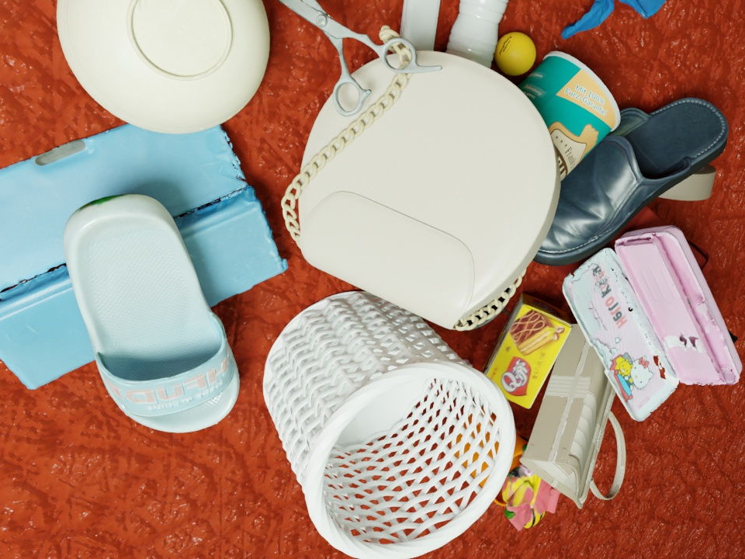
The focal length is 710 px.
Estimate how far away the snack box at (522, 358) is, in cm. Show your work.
Edges: (553, 307), (507, 400)
Physical size ≈ 11.7 cm
Apparent size = √((553 - 507)² + (400 - 307)²) = 104 px
Depth = focal length × physical size / apparent size = 710 × 11.7 / 104 = 79.9 cm
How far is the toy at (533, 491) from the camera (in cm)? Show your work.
Edges: (515, 452), (556, 510)
Physical size ≈ 7.9 cm
Apparent size = √((556 - 515)² + (510 - 452)²) = 71 px
Depth = focal length × physical size / apparent size = 710 × 7.9 / 71 = 79.0 cm
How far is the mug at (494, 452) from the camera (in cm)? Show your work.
Edges: (453, 452), (506, 505)
Physical size ≈ 8.8 cm
Apparent size = √((506 - 453)² + (505 - 452)²) = 75 px
Depth = focal length × physical size / apparent size = 710 × 8.8 / 75 = 83.3 cm
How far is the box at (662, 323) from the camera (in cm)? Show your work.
Edges: (630, 232), (703, 385)
Physical size ≈ 17.7 cm
Apparent size = √((703 - 630)² + (385 - 232)²) = 170 px
Depth = focal length × physical size / apparent size = 710 × 17.7 / 170 = 73.9 cm
